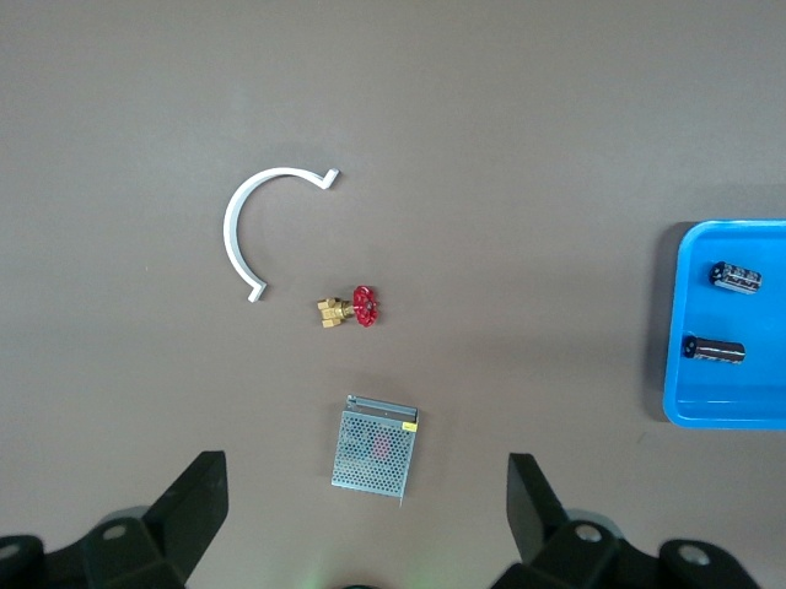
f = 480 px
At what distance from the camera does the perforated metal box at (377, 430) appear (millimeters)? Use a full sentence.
The camera is separated from the perforated metal box at (377, 430) by 619 millimeters.

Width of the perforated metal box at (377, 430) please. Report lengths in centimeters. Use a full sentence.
The real width of the perforated metal box at (377, 430) is roughly 9.7 centimeters.

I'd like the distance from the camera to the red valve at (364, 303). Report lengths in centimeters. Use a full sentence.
Relative to the camera, the red valve at (364, 303) sits at a depth of 58.5 centimeters.

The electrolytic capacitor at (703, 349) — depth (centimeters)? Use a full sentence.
The range from the camera to the electrolytic capacitor at (703, 349) is 58.5 centimeters.

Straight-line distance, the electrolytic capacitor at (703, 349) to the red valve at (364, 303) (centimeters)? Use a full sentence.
As the crow flies, the electrolytic capacitor at (703, 349) to the red valve at (364, 303) is 42.3 centimeters.

